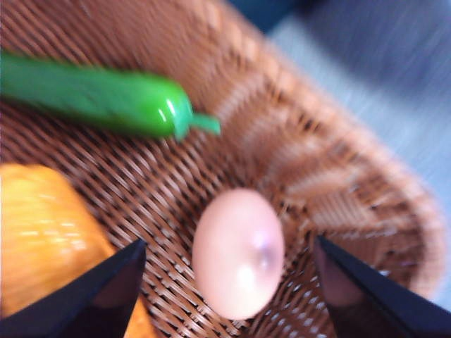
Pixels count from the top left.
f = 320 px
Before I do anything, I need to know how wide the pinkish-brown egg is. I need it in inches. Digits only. 1.7
